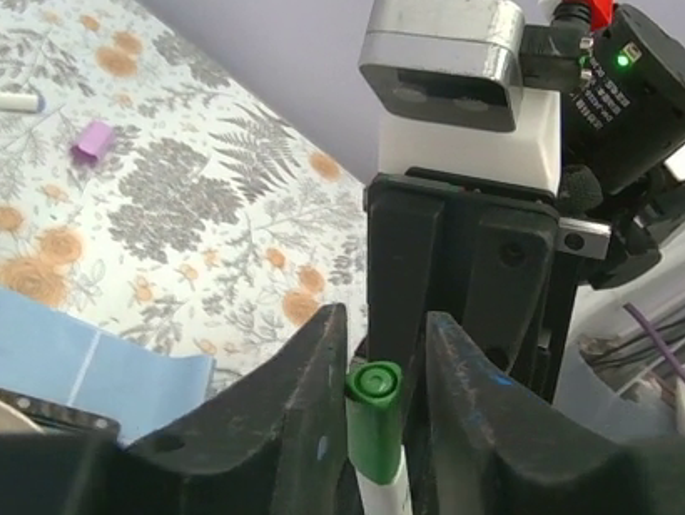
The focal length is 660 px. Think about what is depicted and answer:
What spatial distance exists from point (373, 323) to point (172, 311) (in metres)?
0.333

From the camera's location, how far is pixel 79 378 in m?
0.433

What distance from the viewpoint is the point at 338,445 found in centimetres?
14.1

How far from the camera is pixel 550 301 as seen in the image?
0.215 meters

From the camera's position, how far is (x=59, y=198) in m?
0.512

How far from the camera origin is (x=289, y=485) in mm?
78

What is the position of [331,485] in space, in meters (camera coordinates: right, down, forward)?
(-0.002, 0.042, 0.123)

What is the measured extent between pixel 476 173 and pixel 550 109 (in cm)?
3.0

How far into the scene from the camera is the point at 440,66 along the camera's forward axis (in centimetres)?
16.6

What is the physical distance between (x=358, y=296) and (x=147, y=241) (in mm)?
208

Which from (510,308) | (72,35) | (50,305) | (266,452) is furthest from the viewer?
(72,35)

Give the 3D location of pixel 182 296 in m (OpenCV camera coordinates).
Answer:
(-0.123, 0.030, 0.522)

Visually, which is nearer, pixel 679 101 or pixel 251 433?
pixel 251 433

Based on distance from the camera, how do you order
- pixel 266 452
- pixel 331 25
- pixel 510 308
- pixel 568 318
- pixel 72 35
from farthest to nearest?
pixel 331 25, pixel 72 35, pixel 568 318, pixel 510 308, pixel 266 452

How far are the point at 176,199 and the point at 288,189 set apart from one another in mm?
135

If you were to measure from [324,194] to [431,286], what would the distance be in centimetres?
51.6

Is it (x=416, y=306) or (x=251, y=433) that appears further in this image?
(x=416, y=306)

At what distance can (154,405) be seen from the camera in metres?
0.446

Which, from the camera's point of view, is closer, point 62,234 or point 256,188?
point 62,234

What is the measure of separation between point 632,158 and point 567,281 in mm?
70

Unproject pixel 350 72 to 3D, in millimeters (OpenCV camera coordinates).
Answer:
(9, -211, 746)

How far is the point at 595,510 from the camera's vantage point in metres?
0.040

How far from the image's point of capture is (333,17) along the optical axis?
0.718 meters
